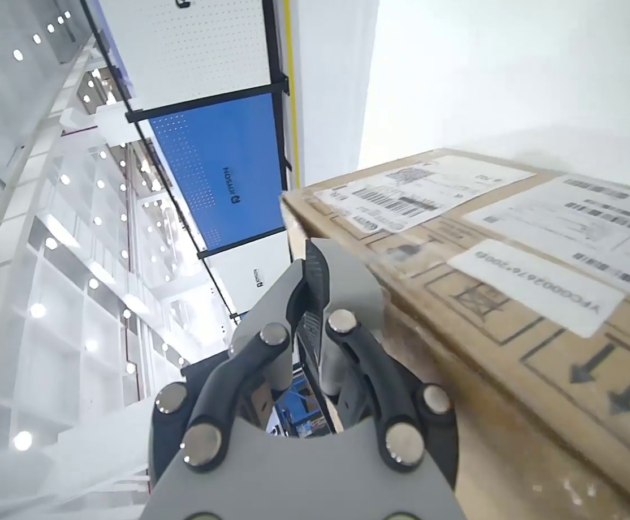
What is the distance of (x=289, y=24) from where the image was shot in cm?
169.3

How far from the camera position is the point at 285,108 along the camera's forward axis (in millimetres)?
2184

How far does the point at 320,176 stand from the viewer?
2164 millimetres

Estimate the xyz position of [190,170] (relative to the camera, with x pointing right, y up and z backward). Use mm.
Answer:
(-1010, 684, -2135)

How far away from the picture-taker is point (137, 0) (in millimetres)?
1372

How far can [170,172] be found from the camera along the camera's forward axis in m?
2.08

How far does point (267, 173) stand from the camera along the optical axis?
8.135 ft

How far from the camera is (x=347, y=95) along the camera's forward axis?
143.1 cm

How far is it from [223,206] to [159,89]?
1.03 m

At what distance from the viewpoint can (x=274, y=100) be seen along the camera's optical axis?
2.09 metres

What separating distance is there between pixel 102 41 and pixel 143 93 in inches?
13.11

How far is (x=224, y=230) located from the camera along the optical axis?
104.53 inches

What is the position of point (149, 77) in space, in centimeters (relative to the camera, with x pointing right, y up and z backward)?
(-106.6, 114.6, -163.9)

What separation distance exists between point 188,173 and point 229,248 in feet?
2.87

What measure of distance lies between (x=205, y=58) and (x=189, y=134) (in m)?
0.53

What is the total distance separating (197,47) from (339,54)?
0.98 m

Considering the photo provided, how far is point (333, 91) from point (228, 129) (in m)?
0.95

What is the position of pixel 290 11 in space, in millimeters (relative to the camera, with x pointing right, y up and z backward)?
(-160, 1546, -1600)
